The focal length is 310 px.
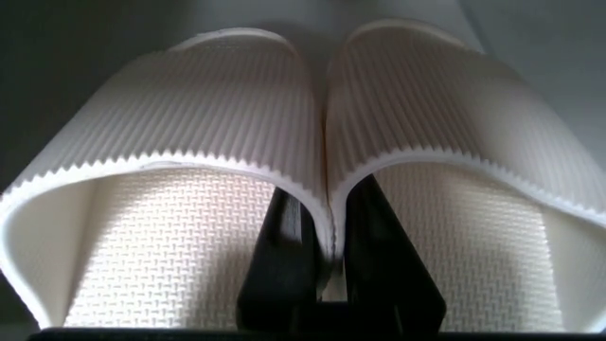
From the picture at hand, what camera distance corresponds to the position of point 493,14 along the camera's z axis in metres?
0.241

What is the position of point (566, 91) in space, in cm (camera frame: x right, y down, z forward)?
(15.2, -4.5, 17.7)

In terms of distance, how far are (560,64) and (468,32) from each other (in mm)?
100

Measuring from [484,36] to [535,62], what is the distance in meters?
0.066

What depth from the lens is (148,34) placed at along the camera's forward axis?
0.238 metres

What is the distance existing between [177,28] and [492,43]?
0.809ft

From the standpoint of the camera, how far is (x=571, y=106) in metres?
0.174

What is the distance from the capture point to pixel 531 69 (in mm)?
203

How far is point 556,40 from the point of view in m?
0.184

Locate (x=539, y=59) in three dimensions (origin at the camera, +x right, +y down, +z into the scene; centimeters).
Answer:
(15.2, -7.0, 19.7)

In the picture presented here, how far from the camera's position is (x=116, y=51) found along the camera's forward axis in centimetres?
22.8

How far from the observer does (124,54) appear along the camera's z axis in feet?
0.745

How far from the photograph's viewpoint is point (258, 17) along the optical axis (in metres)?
0.258

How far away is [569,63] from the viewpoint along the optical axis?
0.576ft

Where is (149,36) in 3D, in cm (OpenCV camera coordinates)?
(-11.6, -10.1, 23.7)

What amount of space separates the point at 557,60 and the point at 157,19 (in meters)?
0.279
